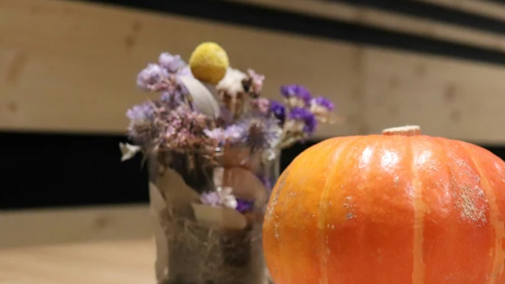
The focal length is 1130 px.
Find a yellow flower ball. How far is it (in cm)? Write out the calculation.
Position in the image: (209, 62)
Opposite edges: (208, 42), (209, 82)
Size in pixels = sqrt((209 - 208)^2 + (82 - 42)^2) = 40 px
Physical size: about 2.7 cm
Distance = focal length * physical size / size in pixels = 1130 * 2.7 / 40 = 76.3 cm
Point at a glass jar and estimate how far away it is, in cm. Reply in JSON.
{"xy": [212, 222], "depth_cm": 76.6}
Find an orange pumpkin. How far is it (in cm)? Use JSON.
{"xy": [399, 232], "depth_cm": 65.3}
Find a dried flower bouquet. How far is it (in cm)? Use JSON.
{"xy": [214, 167], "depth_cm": 76.9}
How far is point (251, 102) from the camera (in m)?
0.785
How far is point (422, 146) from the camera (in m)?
0.689
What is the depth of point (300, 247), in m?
0.674
